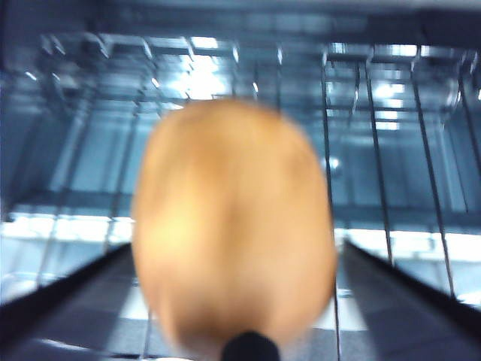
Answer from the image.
gripper lateral delta to the potato (m; count right as positive)	-0.003
the potato observed depth (m)	0.082
the potato above/below tool axis (wrist cam) (m; count up as positive)	0.032
